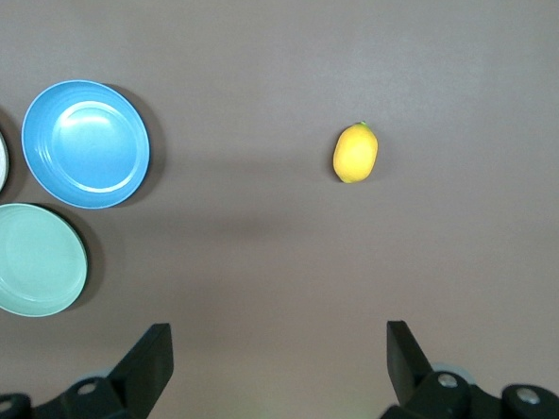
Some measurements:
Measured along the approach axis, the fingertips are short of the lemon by 36.1 cm.
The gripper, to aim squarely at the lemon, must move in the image up.
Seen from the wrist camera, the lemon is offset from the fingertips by 8.6 cm to the right.
